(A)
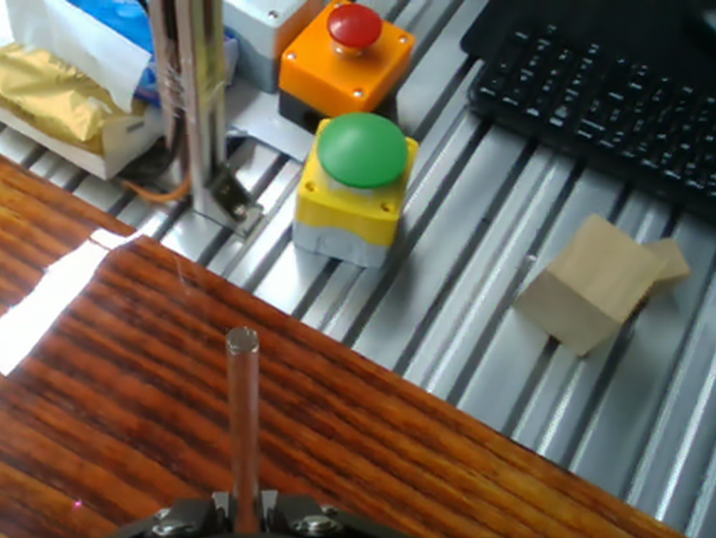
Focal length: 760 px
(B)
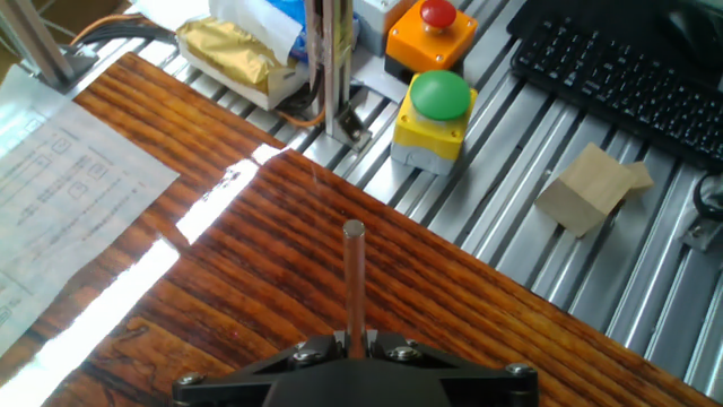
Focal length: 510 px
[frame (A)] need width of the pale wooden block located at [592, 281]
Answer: roughly 5.7 cm
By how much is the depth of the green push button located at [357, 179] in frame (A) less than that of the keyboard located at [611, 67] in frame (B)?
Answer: 13.1 cm
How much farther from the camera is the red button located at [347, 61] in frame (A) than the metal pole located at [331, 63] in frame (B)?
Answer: 8.5 cm
